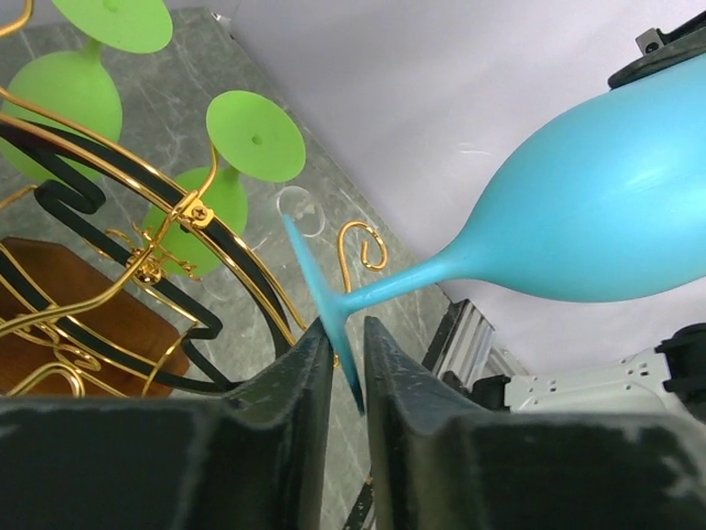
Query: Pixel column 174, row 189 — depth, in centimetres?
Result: 22.4 centimetres
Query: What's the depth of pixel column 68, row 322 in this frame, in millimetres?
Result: 395 millimetres
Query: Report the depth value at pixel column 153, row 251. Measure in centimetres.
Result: 25.1 centimetres
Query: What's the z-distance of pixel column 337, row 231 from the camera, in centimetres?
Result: 73.3 centimetres
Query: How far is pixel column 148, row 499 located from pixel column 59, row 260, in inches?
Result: 19.2 inches
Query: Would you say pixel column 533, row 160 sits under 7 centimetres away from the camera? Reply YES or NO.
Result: NO
